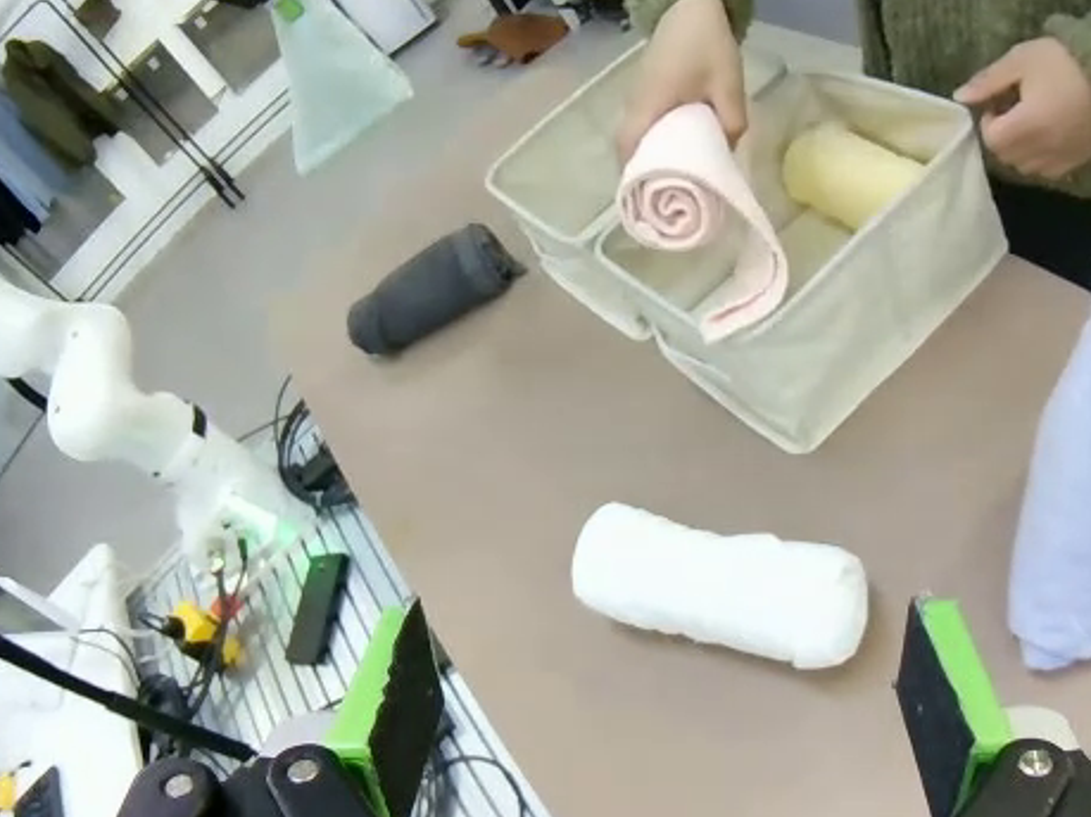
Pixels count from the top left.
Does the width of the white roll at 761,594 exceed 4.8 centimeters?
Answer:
Yes
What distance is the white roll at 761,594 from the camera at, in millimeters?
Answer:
About 555 millimeters
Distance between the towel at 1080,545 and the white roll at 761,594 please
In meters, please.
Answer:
About 0.208 meters
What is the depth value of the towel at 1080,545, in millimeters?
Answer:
About 479 millimeters
